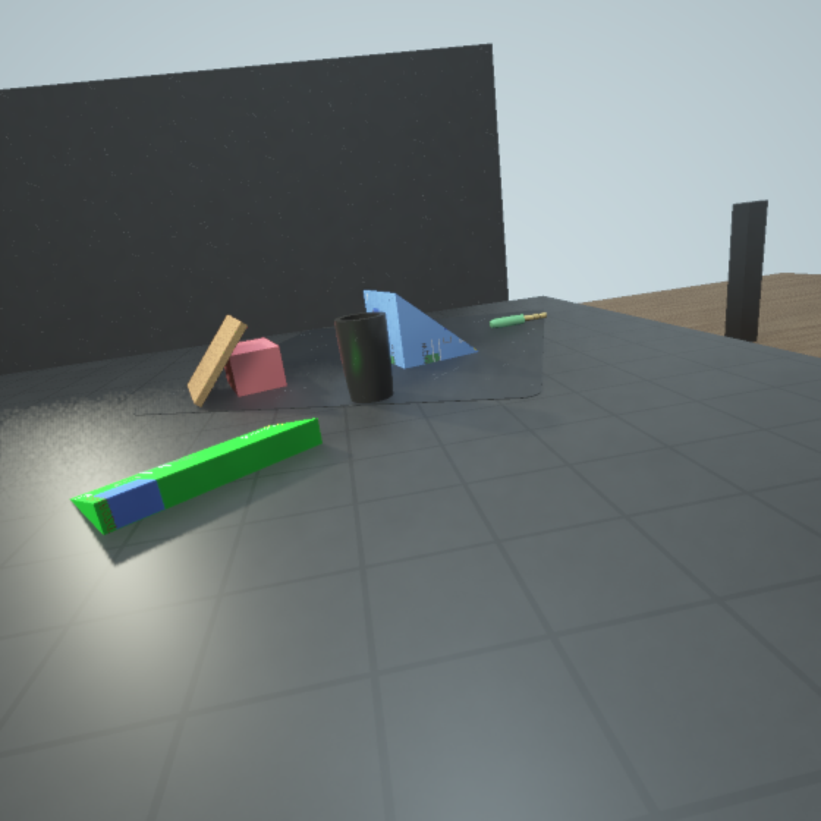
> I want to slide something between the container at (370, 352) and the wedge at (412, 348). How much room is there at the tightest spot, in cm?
6.4
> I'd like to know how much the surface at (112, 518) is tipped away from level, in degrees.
90
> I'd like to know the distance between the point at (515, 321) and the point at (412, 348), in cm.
18.8
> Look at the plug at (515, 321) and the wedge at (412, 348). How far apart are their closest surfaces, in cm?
7.2
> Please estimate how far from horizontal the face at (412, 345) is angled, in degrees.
90
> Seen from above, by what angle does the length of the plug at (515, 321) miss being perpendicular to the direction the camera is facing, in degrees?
13
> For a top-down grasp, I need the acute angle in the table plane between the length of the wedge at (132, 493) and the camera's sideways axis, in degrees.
45
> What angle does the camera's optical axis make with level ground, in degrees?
18
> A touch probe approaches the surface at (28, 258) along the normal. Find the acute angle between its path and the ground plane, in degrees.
0
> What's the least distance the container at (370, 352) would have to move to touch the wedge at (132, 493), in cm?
6.4
